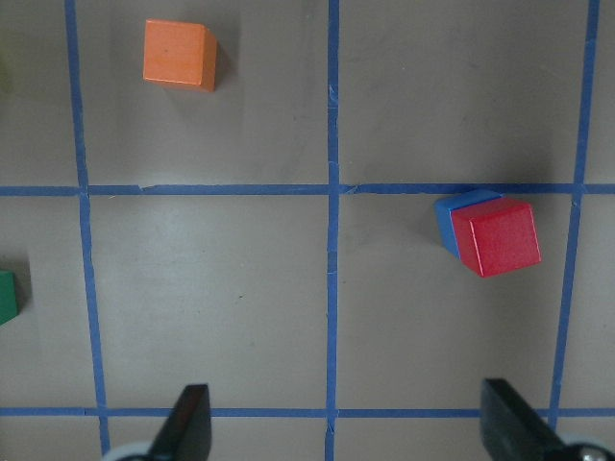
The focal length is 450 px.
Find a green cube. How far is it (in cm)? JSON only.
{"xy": [7, 282], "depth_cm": 44.2}
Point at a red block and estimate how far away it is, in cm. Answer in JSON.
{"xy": [494, 230], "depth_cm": 34.2}
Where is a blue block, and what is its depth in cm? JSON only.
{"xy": [447, 206], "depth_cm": 40.2}
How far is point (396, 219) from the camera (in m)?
0.44
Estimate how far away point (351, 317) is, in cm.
45.7
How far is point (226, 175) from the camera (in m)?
0.43
